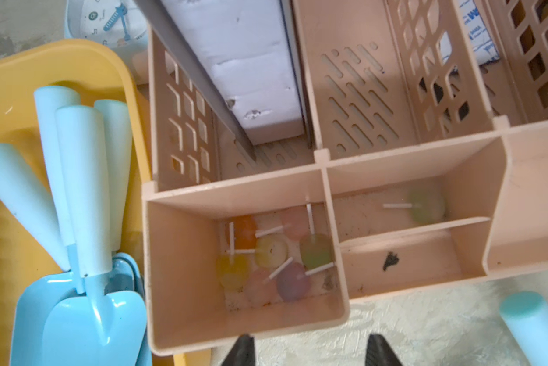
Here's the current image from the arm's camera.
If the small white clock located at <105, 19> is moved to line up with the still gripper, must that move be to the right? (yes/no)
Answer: yes
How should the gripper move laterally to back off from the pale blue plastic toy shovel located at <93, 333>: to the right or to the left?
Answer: right
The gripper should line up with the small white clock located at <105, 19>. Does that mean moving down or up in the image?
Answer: up
